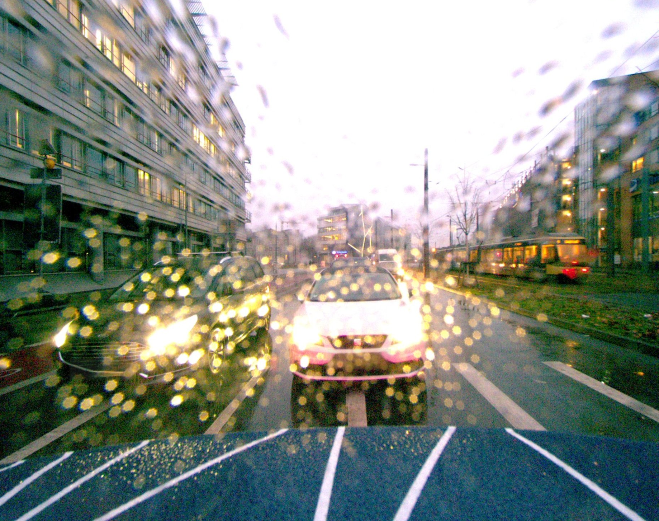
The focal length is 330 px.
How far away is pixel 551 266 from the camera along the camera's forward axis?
20076 millimetres

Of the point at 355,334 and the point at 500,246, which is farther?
the point at 500,246

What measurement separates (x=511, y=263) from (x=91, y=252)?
91.0 ft

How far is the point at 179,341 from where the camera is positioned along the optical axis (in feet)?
13.4

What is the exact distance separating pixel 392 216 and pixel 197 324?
168ft

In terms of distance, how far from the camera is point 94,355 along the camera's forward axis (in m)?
3.63

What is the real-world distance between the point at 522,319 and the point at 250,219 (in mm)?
49311

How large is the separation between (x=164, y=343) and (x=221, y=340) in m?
1.01

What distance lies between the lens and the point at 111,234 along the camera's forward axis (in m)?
19.4

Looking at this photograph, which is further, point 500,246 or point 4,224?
point 500,246

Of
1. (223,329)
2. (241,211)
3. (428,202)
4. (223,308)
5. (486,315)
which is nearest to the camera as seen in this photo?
(223,329)

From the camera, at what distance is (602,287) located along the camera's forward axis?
1795cm

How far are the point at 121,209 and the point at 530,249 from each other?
26.3 meters

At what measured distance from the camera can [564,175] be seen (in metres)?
63.4

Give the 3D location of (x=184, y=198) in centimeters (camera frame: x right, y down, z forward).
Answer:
(-1178, -500, 2715)

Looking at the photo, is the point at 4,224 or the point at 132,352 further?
the point at 4,224

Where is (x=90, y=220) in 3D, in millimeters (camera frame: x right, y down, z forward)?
(-12235, -2059, 17265)

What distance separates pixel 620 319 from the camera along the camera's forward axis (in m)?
8.15

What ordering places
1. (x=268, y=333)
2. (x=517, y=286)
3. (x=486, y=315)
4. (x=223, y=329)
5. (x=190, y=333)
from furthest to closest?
1. (x=517, y=286)
2. (x=486, y=315)
3. (x=268, y=333)
4. (x=223, y=329)
5. (x=190, y=333)

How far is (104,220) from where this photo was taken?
1914 cm

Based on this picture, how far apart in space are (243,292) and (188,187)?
2480 cm

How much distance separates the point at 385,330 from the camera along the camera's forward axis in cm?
394

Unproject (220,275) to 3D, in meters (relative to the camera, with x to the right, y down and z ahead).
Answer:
(-1.81, 0.24, 5.54)
